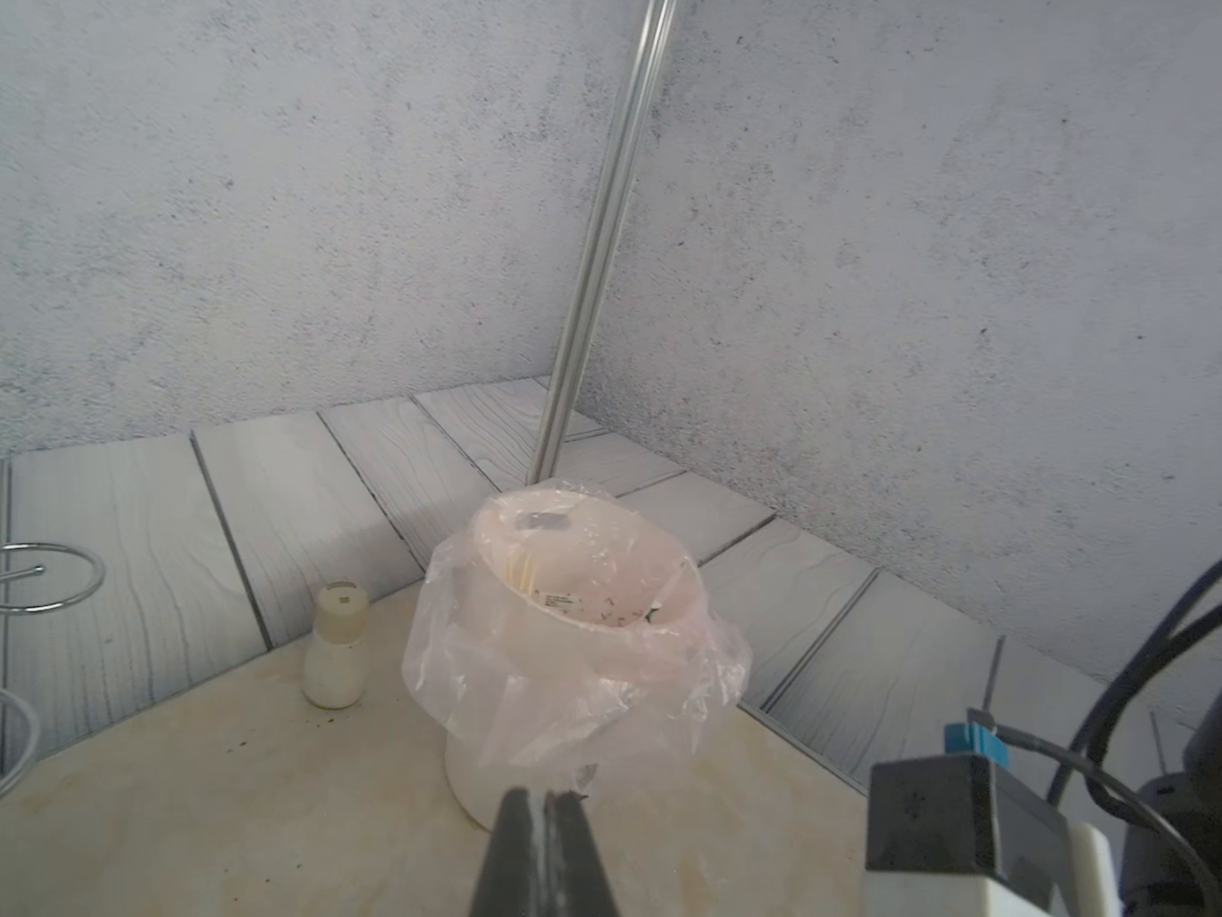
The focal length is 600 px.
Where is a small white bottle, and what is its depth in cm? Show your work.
Location: (336, 648)
Edges: (332, 710), (338, 581)
Span in the image = √((338 − 332)² + (710 − 581)²) = 129 px
Physical span ≈ 12.1 cm
Distance from the camera = focal length × physical span ÷ span in the image = 600 × 12.1 ÷ 129 = 56.3 cm
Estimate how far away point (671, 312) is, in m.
0.776
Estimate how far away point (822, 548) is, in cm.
71.0
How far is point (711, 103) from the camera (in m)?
0.698
